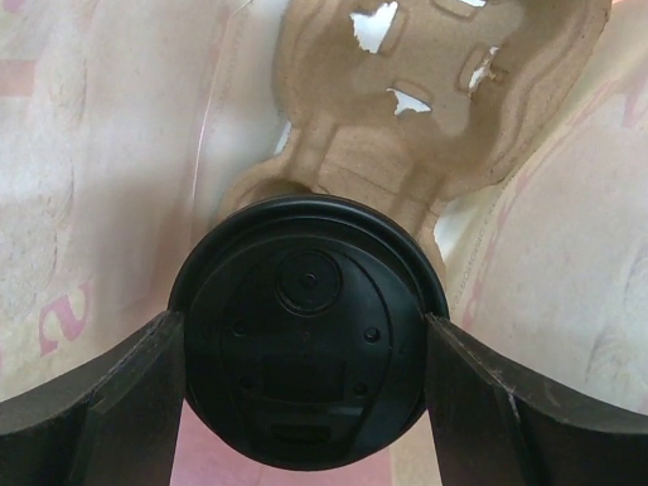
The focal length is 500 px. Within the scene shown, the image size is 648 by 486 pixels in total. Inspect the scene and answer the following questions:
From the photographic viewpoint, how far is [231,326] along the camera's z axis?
0.14m

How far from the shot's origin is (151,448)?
10.8 cm

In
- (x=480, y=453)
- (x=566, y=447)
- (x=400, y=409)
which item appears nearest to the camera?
(x=566, y=447)

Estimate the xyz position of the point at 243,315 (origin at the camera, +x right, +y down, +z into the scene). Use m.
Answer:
(-0.023, 0.021, 0.141)

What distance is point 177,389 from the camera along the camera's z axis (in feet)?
0.42

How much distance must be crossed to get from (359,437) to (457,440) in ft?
0.14

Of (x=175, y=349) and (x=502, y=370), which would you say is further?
(x=175, y=349)

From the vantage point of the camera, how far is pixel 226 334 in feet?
0.47

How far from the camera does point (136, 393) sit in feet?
0.33

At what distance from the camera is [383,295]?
0.456 feet

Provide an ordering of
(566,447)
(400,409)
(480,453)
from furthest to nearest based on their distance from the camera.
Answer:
(400,409), (480,453), (566,447)

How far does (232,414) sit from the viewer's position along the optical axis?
14.8 cm

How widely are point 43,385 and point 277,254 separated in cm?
6.7

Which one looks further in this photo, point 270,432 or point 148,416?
point 270,432

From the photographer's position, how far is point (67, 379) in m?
0.09

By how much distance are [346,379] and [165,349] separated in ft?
0.18

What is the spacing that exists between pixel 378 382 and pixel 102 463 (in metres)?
0.08

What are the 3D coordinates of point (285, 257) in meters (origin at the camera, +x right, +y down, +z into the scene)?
(-0.011, 0.004, 0.138)

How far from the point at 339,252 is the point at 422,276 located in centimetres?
2.7

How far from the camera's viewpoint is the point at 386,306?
14.0cm

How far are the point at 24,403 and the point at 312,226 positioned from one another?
8.3 centimetres

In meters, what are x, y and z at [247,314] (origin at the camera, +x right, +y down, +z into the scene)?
(-0.022, 0.020, 0.141)

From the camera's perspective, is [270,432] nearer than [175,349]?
No
